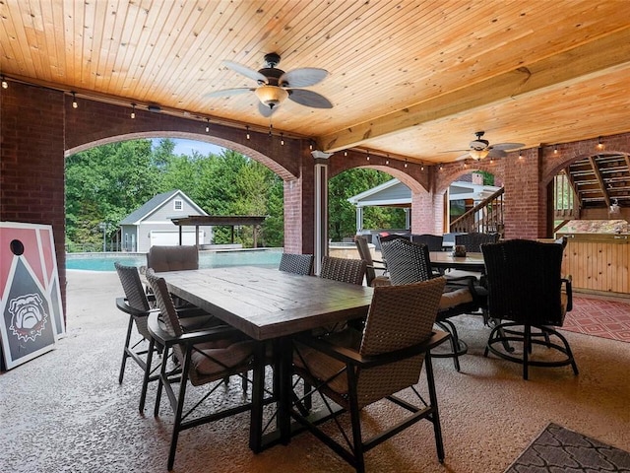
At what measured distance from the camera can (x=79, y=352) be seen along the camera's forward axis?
11.3 feet

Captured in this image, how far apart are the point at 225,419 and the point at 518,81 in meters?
3.94

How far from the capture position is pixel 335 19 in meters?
2.75

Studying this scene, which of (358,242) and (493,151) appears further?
(493,151)

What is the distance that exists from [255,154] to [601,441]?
17.5 ft

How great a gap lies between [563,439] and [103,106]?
543 centimetres

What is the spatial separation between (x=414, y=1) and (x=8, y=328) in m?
4.12

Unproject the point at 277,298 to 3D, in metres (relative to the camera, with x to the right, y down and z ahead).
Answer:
(-0.24, 0.38, 2.26)

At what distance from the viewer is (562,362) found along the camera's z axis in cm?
290

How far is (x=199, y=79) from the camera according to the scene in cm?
389

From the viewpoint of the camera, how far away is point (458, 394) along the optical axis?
2555 millimetres

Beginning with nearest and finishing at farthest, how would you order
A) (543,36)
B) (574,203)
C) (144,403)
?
(144,403) → (543,36) → (574,203)

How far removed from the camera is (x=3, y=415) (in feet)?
7.56

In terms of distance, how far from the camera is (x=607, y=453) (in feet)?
6.12

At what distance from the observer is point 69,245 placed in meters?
17.9

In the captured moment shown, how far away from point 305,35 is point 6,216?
3.53 metres

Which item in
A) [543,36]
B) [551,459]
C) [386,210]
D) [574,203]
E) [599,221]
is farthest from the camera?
[386,210]

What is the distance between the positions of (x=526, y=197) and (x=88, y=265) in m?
13.6

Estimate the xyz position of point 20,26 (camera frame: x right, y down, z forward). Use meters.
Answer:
(-2.29, -1.63, 2.82)

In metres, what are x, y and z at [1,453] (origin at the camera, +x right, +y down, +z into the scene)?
(-1.65, 1.14, 1.91)

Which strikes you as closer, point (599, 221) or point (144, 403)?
point (144, 403)

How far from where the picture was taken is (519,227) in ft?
23.3

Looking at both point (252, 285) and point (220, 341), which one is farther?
point (252, 285)
